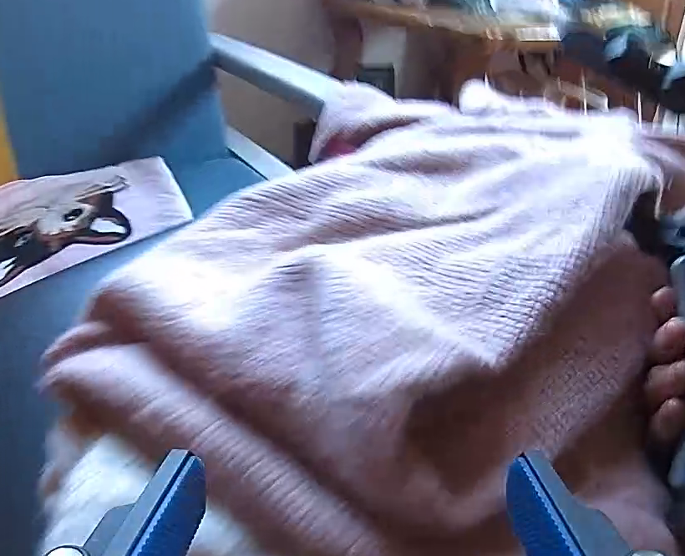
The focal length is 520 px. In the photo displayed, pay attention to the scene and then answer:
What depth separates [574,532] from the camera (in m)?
0.074

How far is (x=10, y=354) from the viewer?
0.904 ft

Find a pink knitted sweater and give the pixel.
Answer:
(367, 303)

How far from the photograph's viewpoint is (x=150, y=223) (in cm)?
59.1

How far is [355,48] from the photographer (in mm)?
1385

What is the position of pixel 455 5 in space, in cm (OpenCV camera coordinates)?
(28.4, -70.6, 117.6)

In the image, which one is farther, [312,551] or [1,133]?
[1,133]

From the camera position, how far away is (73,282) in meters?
0.329

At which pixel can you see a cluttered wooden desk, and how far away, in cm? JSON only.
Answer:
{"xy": [450, 19], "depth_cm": 106.1}

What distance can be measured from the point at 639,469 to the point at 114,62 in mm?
913

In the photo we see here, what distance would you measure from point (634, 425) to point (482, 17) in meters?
1.173

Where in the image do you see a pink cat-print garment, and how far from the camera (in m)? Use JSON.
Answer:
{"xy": [58, 228], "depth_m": 0.580}

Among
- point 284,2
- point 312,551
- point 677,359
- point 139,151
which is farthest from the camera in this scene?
point 284,2

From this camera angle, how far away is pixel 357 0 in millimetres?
1193

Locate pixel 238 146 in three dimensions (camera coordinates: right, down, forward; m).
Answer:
(-0.190, -0.241, 0.911)

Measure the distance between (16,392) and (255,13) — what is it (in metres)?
1.227

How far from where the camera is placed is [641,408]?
0.175 meters

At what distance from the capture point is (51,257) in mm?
537

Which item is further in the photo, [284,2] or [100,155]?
[284,2]

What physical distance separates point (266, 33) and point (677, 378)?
1.349 meters
